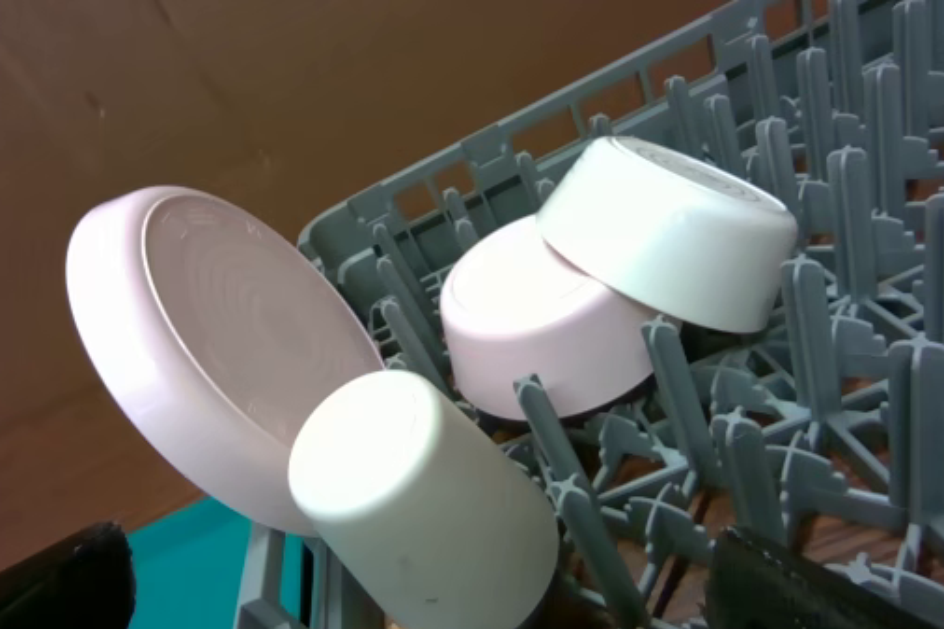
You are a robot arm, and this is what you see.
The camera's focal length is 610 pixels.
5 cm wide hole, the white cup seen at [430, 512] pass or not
No.
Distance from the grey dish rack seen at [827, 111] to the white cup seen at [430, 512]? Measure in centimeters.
33.7 cm.
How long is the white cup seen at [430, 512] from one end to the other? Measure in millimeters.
101 mm.
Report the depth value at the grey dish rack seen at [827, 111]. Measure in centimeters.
34.4 cm.
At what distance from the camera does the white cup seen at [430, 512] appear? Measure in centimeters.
17.9 cm.
